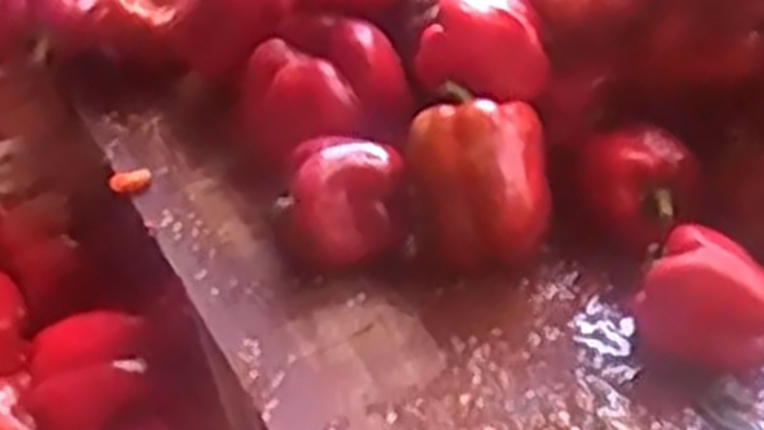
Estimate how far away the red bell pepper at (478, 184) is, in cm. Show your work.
Edge pixels: (477, 98), (477, 268)
Real size ≈ 10.0 cm
Size in the image = 268 − 98 = 170 px
Focal length ≈ 1170 px
Depth = focal length × real size / size in the image = 1170 × 10.0 / 170 = 68.8 cm
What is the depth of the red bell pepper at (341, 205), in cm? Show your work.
Edge pixels: (339, 137), (339, 272)
Real size ≈ 7.9 cm
Size in the image = 272 − 137 = 135 px
Depth = focal length × real size / size in the image = 1170 × 7.9 / 135 = 68.5 cm
